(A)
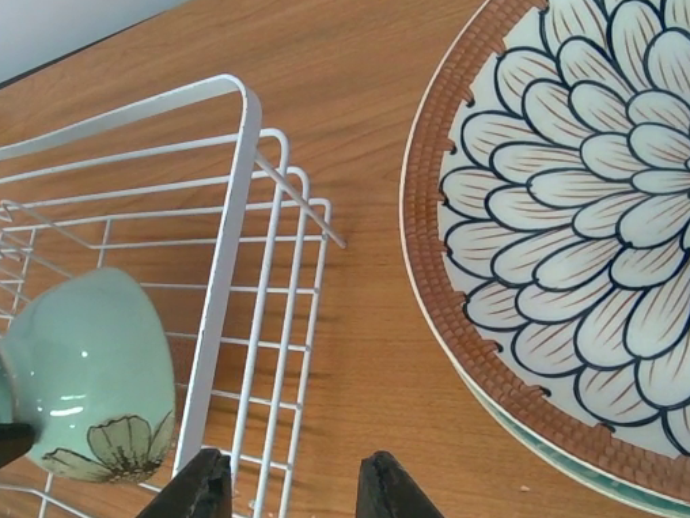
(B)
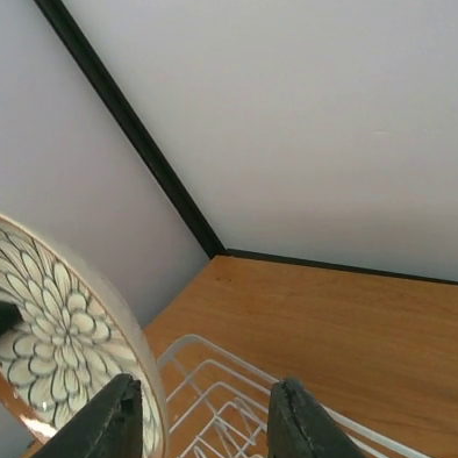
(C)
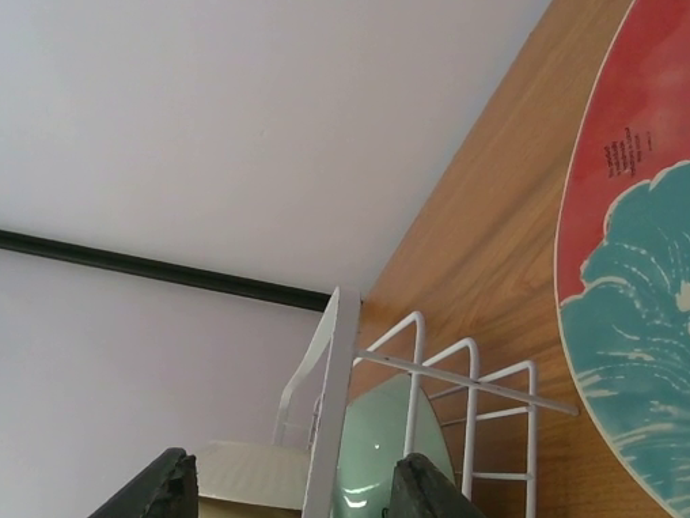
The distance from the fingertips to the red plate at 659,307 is 6.0 inches.
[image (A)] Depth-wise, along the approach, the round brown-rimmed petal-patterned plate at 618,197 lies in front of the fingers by 4.5 inches.
